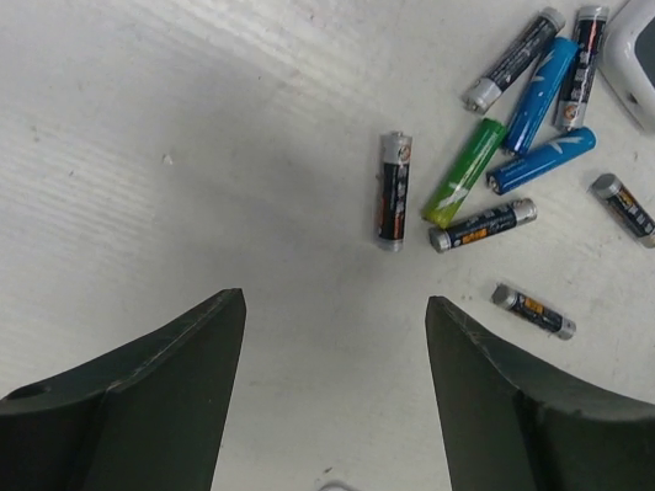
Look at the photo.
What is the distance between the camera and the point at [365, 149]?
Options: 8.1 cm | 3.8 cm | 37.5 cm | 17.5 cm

17.5 cm

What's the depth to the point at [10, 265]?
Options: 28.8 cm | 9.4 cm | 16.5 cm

16.5 cm

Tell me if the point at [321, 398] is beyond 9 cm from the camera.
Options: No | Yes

Yes

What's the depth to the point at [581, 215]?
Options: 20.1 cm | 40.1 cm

20.1 cm

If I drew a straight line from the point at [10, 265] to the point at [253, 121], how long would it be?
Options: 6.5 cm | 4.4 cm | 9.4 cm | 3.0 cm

9.4 cm

